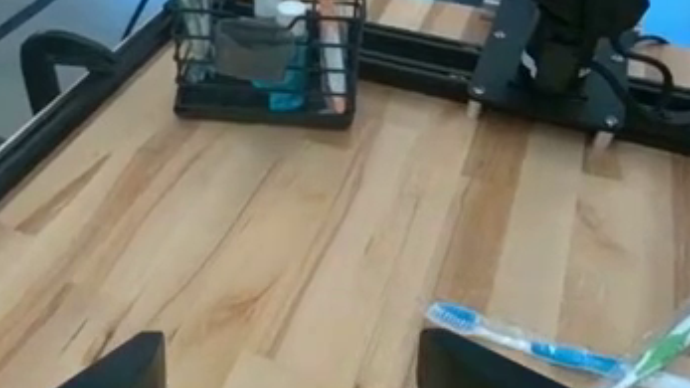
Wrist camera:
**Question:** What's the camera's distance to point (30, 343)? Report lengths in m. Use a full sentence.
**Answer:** From the lens, point (30, 343) is about 0.370 m away.

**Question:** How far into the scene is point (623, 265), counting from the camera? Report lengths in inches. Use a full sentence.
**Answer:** Point (623, 265) is at a depth of 18.8 in.

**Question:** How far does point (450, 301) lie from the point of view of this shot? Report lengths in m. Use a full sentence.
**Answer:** Relative to the camera, point (450, 301) sits at a depth of 0.436 m.

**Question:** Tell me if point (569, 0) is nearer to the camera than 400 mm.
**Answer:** no

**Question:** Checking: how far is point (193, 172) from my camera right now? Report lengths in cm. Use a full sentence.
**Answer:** The distance from the camera to point (193, 172) is 50.5 cm.

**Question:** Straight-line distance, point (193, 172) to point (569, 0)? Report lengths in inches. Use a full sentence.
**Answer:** The segment joining point (193, 172) and point (569, 0) has a length of 12.3 in.

